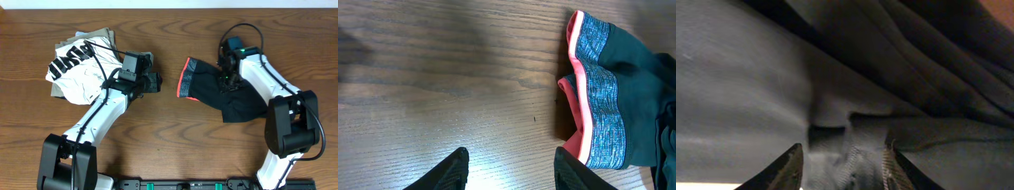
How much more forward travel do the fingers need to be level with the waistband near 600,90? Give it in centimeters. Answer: 8.9 centimeters
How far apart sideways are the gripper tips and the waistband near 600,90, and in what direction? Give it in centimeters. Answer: 9.5 centimeters to the right
